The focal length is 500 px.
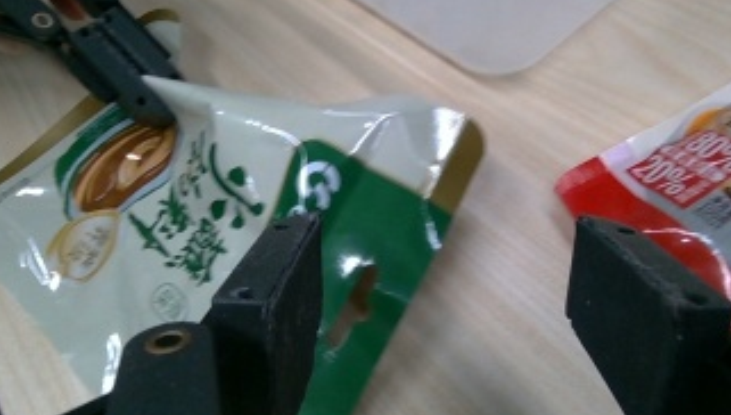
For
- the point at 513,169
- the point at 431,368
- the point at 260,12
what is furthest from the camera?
the point at 260,12

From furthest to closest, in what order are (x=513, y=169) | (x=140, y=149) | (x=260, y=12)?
1. (x=260, y=12)
2. (x=140, y=149)
3. (x=513, y=169)

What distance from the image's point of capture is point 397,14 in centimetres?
20.3

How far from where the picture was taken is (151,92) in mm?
183

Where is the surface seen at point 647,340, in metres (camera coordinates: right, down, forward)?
(0.042, 0.020, 0.071)

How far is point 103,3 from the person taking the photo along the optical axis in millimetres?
184

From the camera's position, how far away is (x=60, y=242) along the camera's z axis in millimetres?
192

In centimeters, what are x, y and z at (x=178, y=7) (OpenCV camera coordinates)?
(-9.4, -10.0, 25.6)

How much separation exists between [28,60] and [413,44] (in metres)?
0.192

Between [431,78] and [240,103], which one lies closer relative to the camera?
[240,103]

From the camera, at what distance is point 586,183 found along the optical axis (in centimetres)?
15.1

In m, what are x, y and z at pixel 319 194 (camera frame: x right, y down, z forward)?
(-0.013, -0.004, 0.146)

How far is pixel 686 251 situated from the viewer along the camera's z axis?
0.129m

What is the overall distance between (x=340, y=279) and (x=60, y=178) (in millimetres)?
136

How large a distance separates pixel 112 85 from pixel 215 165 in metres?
0.053

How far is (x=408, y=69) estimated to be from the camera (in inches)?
8.03

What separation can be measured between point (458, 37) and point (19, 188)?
18.7 centimetres

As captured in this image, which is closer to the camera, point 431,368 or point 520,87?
point 431,368

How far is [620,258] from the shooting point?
0.079 metres

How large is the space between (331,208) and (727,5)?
183mm

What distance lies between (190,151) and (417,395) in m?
0.112

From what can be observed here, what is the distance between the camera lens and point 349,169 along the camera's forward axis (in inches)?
5.49
